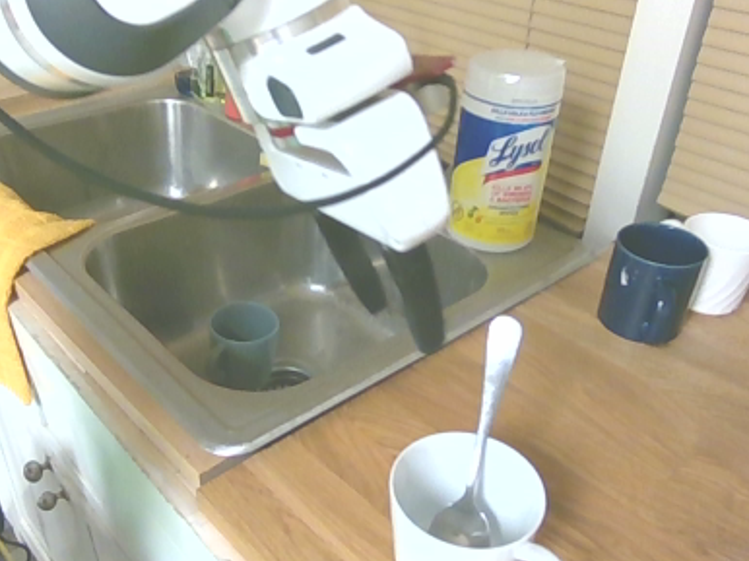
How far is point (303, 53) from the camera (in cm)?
39.6
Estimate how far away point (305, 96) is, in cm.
37.5
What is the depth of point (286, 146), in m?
0.51
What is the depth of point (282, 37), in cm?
40.5
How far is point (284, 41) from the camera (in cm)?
40.5
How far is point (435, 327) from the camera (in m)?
0.48
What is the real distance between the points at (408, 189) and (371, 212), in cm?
2.8
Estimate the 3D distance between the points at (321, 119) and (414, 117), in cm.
4.7
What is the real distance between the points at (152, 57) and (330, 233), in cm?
20.9
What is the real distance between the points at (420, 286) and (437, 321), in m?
0.03
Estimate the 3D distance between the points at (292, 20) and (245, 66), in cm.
3.5
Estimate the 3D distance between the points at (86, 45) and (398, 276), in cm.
21.3
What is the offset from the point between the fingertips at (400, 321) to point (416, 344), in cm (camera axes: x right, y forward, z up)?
0.4, -4.5, -1.5
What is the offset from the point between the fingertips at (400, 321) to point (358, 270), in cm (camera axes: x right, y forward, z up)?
-2.8, 2.2, 3.7
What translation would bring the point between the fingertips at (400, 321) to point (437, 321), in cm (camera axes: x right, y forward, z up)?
1.7, -4.9, 0.0
